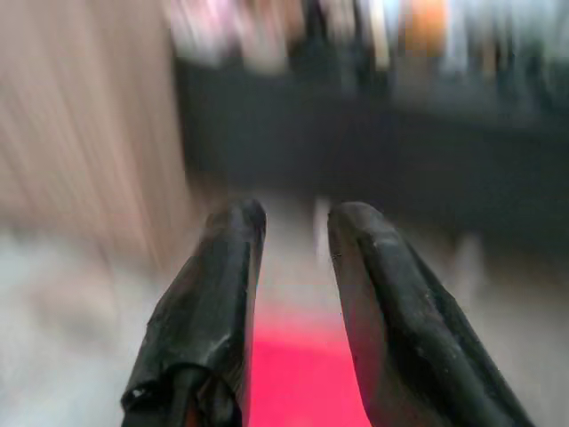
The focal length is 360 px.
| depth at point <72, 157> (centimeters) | 72 |
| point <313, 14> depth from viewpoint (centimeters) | 88 |
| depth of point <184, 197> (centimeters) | 91 |
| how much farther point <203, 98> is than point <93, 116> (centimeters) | 13 |
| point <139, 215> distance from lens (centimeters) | 78 |
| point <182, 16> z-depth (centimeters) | 68 |
